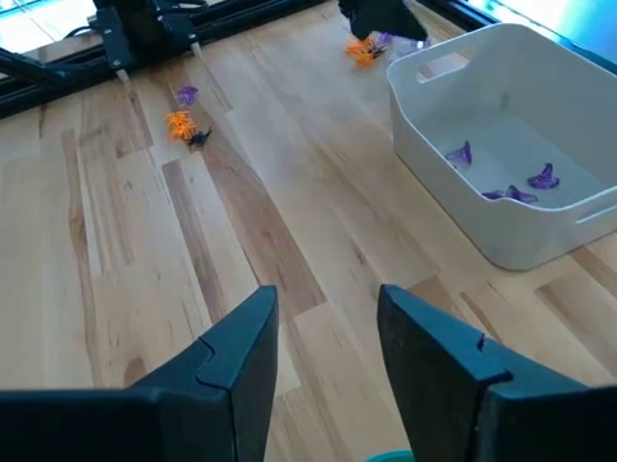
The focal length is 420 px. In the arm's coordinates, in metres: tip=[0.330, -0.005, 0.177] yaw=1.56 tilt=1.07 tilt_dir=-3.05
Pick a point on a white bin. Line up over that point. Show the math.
White bin: pixel (539, 108)
Spot straight below the gripper: (367, 458)
Gap right in the image ≈ 0.186 m
Gap up in the image ≈ 0.272 m
Image right, in the arm's axes = (cos(yaw), sin(yaw)) = (cos(1.56), sin(1.56)) = (0.011, 1.000)
Image up, in the arm's axes = (-sin(yaw), cos(yaw)) = (-1.000, 0.011)
Move = gap right × image right + gap up × image up = 0.186 × (0.011, 1.000) + 0.272 × (-1.000, 0.011) = (-0.270, 0.189) m
Target = tip + move = (0.330, -0.005) + (-0.270, 0.189) = (0.060, 0.184) m
Length of the move = √((-0.270)² + 0.189²) = 0.330 m
Already lined up (within 0.02 m)? 0.330 ≥ 0.02, so no
